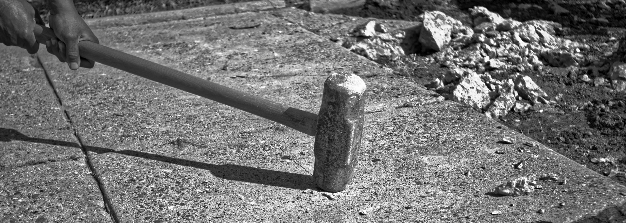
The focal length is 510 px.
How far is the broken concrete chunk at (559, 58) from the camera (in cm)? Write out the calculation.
Edge pixels: (542, 58), (578, 62)
Real size ≈ 29.1 cm
Size in pixels = √((578 − 542)² + (62 − 58)²) = 36 px
Depth = focal length × real size / size in pixels = 510 × 29.1 / 36 = 412.2 cm
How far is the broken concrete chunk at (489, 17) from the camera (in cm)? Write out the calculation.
Edge pixels: (473, 21), (505, 19)
Real size ≈ 31.8 cm
Size in pixels = √((505 − 473)² + (21 − 19)²) = 32 px
Depth = focal length × real size / size in pixels = 510 × 31.8 / 32 = 506.8 cm
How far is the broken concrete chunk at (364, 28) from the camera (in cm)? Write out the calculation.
Edge pixels: (353, 32), (375, 32)
Real size ≈ 20.4 cm
Size in pixels = 375 − 353 = 22 px
Depth = focal length × real size / size in pixels = 510 × 20.4 / 22 = 472.9 cm
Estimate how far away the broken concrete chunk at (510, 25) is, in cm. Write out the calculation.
Edge pixels: (495, 29), (521, 22)
Real size ≈ 23.2 cm
Size in pixels = √((521 − 495)² + (29 − 22)²) = 27 px
Depth = focal length × real size / size in pixels = 510 × 23.2 / 27 = 438.2 cm
